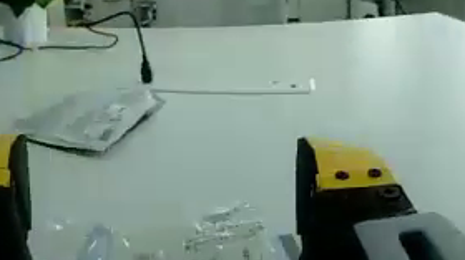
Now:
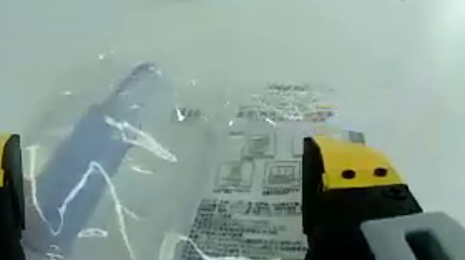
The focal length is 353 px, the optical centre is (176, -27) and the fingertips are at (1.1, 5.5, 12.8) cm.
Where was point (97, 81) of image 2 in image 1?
[63, 248]
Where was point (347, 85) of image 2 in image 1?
[272, 195]
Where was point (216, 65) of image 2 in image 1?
[156, 211]
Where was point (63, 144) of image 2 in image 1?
out of view
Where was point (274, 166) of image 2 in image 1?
out of view
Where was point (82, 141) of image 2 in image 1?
out of view
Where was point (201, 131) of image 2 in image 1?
out of view
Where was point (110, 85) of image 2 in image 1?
[75, 248]
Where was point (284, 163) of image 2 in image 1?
out of view
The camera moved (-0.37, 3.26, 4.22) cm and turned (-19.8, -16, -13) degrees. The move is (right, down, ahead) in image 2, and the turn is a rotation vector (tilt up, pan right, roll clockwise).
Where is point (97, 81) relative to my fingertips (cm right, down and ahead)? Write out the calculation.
Match in image 1: (63, 248)
Lens distortion: too large to triangulate
Depth ≈ 19.2 cm
Right of the camera ≈ -4.6 cm
Down from the camera ≈ 6.3 cm
From the fingertips = (right, down, depth) - fingertips = (-4.6, 6.3, 19.2) - (1.1, 5.5, 12.8) = (-5.7, 0.8, 6.4) cm
If I closed now, would that point be between the fingertips? no
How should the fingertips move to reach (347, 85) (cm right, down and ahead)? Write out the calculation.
Match in image 1: (272, 195)
Lens distortion: too large to triangulate
Depth ≈ 20.6 cm
Right of the camera ≈ 11.3 cm
Down from the camera ≈ 7.4 cm
From the fingertips = (right, down, depth) - fingertips = (11.3, 7.4, 20.6) - (1.1, 5.5, 12.8) = (10.2, 1.9, 7.8) cm
If I closed now, would that point be between the fingertips? no
